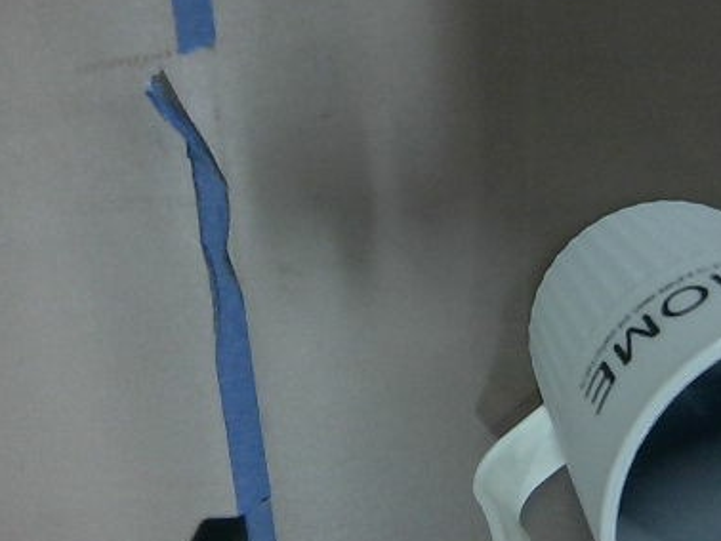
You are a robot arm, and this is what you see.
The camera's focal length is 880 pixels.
Prompt: distance from camera to the spot at (626, 410)? Measure in cm.
Response: 16 centimetres

Prompt: Determine whether the spot at (521, 63) is positioned at a distance of less than 16 centimetres from the camera. True or false?
Response: False

Prompt: Does the gap between the lens and the spot at (403, 532) exceed 20 centimetres? True or false?
Response: True

